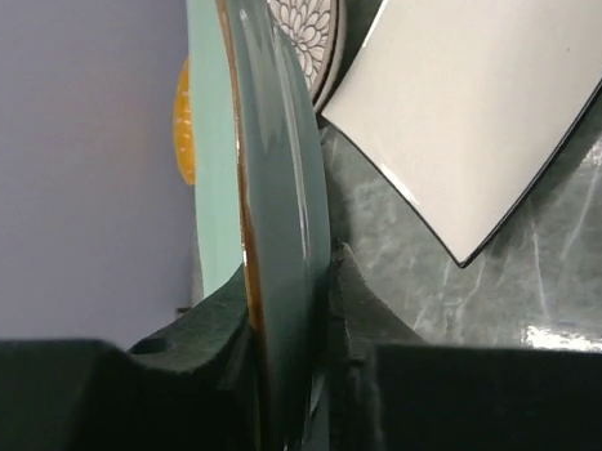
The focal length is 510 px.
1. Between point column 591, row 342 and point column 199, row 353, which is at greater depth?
Point column 591, row 342.
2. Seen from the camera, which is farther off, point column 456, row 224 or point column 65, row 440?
Point column 456, row 224.
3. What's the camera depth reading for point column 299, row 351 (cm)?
11 cm.
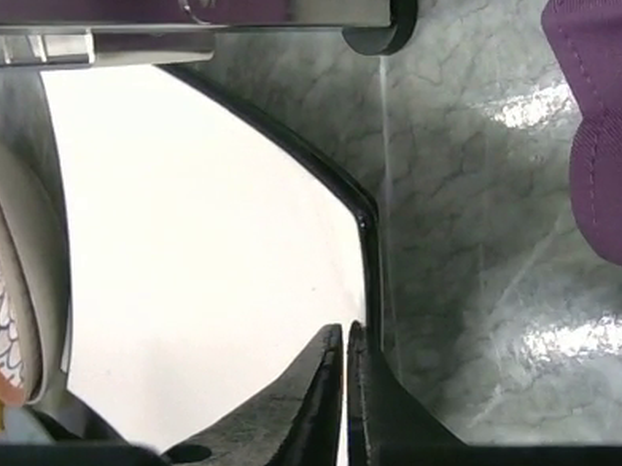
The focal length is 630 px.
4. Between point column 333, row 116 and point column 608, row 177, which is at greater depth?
Point column 333, row 116.
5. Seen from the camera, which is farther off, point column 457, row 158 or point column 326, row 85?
Point column 326, row 85.
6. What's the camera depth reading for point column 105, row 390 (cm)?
36 cm.
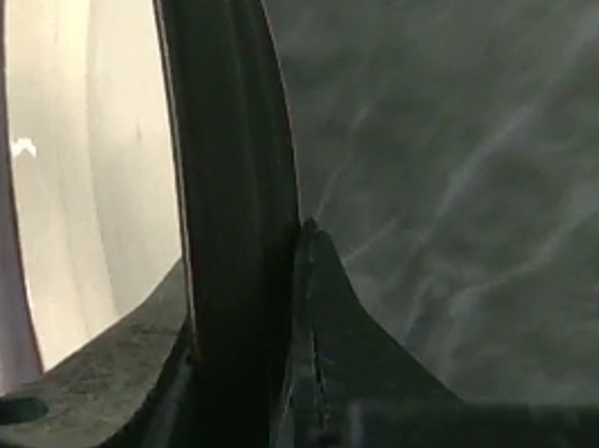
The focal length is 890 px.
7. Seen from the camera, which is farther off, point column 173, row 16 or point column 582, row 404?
Point column 582, row 404.
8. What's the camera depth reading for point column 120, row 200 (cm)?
21 cm.
